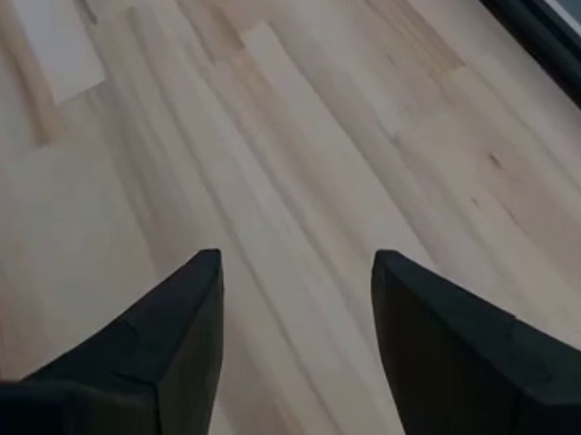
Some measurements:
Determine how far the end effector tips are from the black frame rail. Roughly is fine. 31 cm
